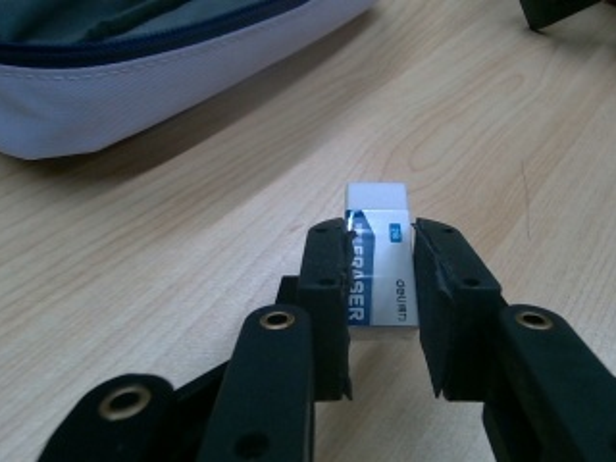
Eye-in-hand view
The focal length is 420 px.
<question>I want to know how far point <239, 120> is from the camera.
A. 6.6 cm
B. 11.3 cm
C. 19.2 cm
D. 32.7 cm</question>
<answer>C. 19.2 cm</answer>
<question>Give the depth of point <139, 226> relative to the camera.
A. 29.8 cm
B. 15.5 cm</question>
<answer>B. 15.5 cm</answer>
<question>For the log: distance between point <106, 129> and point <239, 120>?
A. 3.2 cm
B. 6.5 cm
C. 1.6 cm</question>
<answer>B. 6.5 cm</answer>
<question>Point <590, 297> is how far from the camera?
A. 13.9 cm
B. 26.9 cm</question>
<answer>A. 13.9 cm</answer>
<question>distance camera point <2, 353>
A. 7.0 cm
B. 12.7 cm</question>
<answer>B. 12.7 cm</answer>
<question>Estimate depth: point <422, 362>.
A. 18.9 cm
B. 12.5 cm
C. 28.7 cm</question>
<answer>B. 12.5 cm</answer>
